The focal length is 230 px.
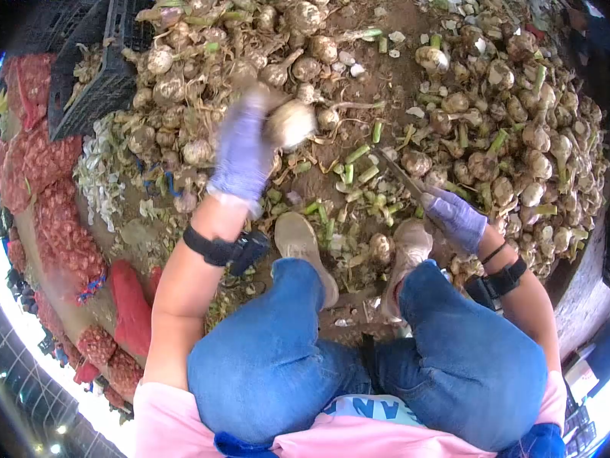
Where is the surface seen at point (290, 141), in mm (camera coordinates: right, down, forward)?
(-18, -103, 261)

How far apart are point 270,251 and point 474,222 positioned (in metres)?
0.469

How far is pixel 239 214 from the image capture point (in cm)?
26.0

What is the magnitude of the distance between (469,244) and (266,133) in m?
0.315

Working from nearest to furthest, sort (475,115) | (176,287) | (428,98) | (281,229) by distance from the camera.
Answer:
(176,287) < (475,115) < (428,98) < (281,229)

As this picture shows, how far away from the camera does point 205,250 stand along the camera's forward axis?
0.251m

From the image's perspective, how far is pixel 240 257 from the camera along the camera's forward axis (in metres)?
0.298

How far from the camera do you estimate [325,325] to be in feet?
2.074

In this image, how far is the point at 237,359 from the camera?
0.533 feet

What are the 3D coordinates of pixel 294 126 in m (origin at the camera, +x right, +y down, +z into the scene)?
(-0.013, -0.118, 0.252)

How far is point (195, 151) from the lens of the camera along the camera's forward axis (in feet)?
1.302

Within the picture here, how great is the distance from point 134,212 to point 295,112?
0.736 m

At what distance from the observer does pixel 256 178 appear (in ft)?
0.836

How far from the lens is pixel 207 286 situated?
0.873 feet

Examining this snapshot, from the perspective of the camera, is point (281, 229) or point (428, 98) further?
point (281, 229)

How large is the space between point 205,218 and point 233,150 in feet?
0.256

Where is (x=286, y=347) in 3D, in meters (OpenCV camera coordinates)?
(-0.018, 0.109, 0.197)

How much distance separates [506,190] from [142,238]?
1014 millimetres

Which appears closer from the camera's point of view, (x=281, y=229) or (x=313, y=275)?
(x=313, y=275)

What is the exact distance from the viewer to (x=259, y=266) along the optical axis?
0.620m

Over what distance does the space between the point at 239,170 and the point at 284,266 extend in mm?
216

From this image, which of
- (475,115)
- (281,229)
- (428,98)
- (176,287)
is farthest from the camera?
(281,229)
